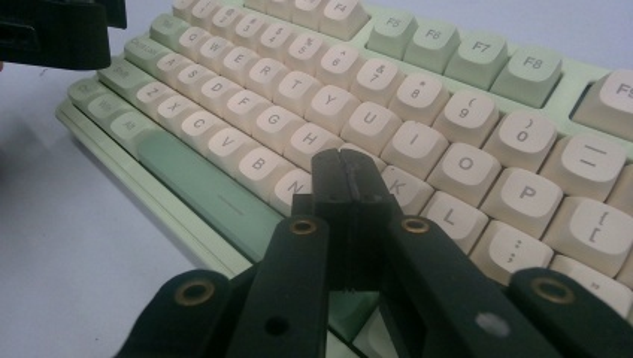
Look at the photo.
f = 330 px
Behind point (451, 321), at a greater camera distance, sits the spacebar near (212, 199), by 0.070 meters.
Behind point (554, 242), at a greater camera distance, sits point (291, 164), by 0.030 meters.
Behind point (179, 206), at a greater camera distance, sits point (51, 94), by 0.087 meters.
Behind point (111, 248), at a greater camera distance, sits point (32, 194), by 0.024 meters.
